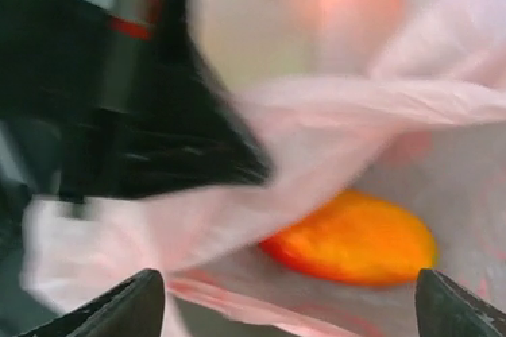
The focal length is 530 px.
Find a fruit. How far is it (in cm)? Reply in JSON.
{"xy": [360, 239], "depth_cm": 28.8}
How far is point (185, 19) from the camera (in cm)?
18.2
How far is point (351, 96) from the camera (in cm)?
22.6
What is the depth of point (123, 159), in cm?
20.7
